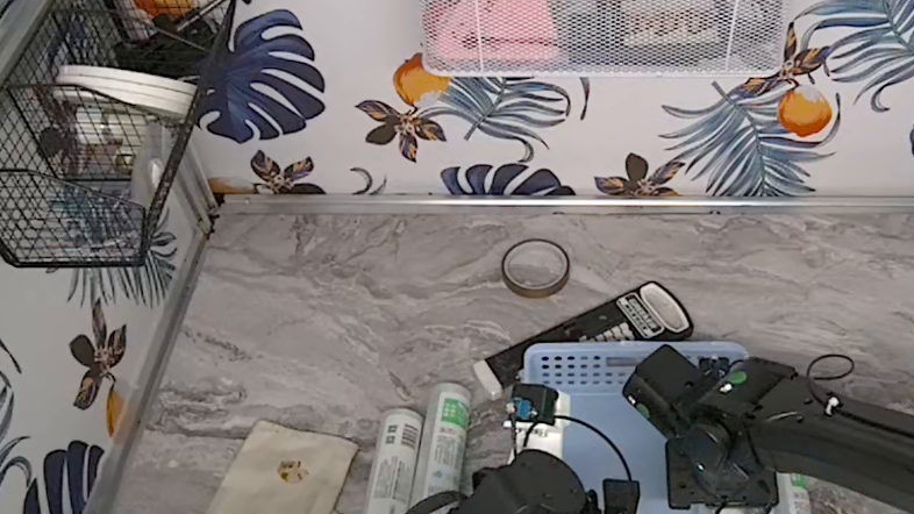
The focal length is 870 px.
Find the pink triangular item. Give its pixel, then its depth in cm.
(506, 19), 88.6 cm
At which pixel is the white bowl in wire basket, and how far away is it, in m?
(85, 97), 0.794 m
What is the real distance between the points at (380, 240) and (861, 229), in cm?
66.9
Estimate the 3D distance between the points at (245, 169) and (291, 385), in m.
0.367
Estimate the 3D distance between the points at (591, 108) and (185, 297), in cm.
60.8
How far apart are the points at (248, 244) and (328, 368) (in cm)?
25.4
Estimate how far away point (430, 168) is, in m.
1.250
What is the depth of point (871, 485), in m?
0.578
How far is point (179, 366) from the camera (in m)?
1.076
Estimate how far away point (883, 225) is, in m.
1.217
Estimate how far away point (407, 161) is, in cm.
124.2
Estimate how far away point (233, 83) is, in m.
1.136
